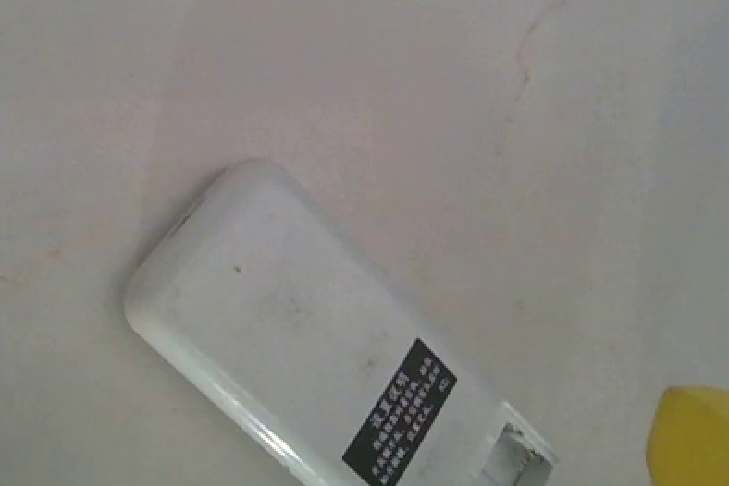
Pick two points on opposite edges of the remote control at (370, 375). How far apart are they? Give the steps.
Physical size ≈ 5.2 cm
Opposite edges: (286, 467), (423, 319)
Size in the image = √((423 - 286)² + (467 - 319)²) = 202 px
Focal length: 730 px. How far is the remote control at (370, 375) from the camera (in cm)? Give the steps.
Distance from the camera = focal length · physical size / size in the image = 730 · 5.2 / 202 = 18.8 cm
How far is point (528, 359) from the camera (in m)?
0.229
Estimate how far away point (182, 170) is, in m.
0.186
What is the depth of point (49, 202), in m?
0.169
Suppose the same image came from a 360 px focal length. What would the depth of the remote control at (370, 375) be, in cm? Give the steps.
Distance from the camera = focal length · physical size / size in the image = 360 · 5.2 / 202 = 9.3 cm
